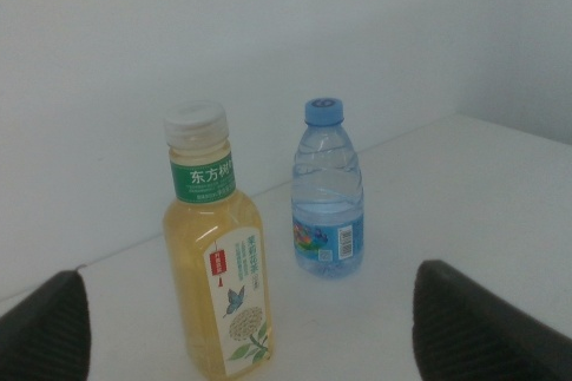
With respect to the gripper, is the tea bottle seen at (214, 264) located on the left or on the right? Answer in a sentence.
With the gripper as reference, the tea bottle seen at (214, 264) sits to the left.
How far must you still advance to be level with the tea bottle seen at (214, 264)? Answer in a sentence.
In the gripper's forward direction, the gap from the tips to the tea bottle seen at (214, 264) measures 20.1 cm.
